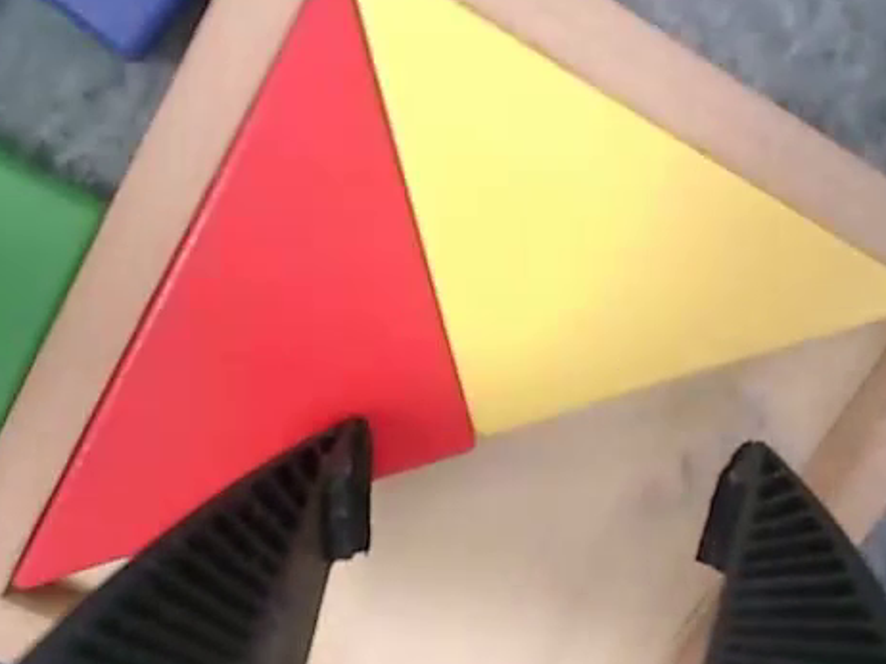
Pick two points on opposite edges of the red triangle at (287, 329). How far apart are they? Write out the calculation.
Real size ≈ 5.0 cm
Opposite edges: (172, 270), (469, 423)
Apparent size = √((469 − 172)² + (423 − 270)²) = 334 px
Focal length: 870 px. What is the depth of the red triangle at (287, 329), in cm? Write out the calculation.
Depth = focal length × real size / apparent size = 870 × 5.0 / 334 = 13.0 cm
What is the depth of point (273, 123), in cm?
12.1
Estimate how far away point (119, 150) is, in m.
0.131
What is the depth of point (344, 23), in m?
0.118
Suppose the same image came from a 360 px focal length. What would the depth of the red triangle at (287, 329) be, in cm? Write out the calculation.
Depth = focal length × real size / apparent size = 360 × 5.0 / 334 = 5.4 cm
